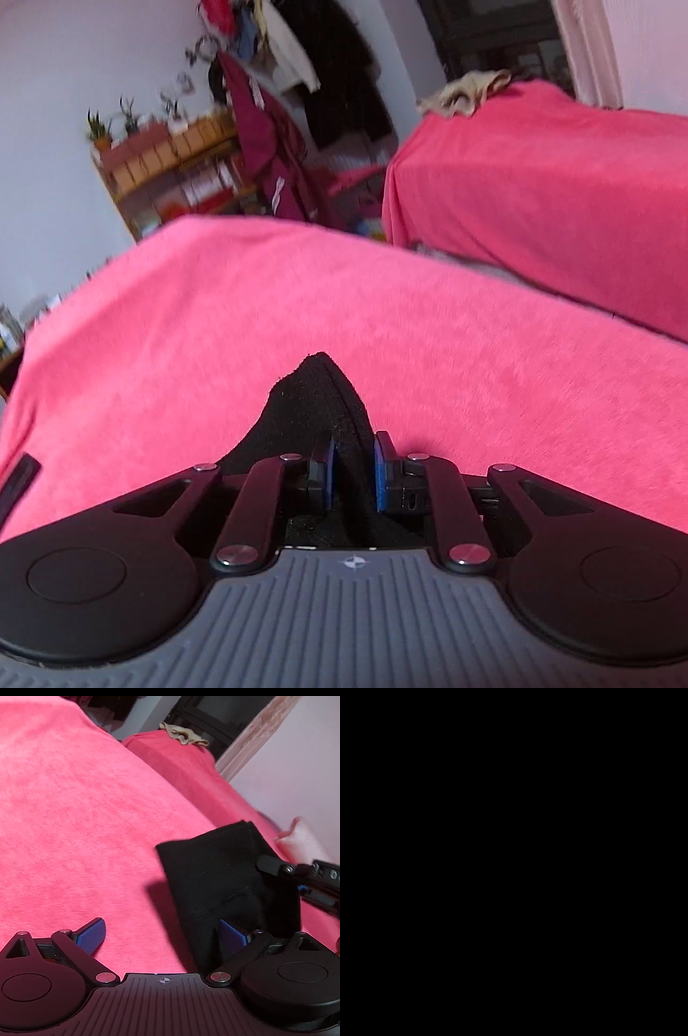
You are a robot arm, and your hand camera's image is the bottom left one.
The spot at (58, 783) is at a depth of 8.5 inches.
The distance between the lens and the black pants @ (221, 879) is 6.6 inches.
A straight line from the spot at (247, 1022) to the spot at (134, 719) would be 78.9 inches long.
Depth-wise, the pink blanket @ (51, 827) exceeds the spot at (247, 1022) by 5.2 inches.
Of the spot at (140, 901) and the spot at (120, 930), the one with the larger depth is the spot at (140, 901).
